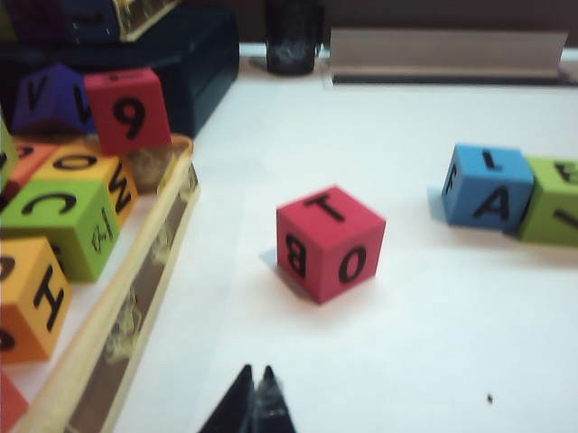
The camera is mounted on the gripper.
<question>To pick up the lone red cube seen at (x=329, y=244), how wide is it across (centimeters)? Answer in JSON.</question>
<answer>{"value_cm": 7.9}</answer>
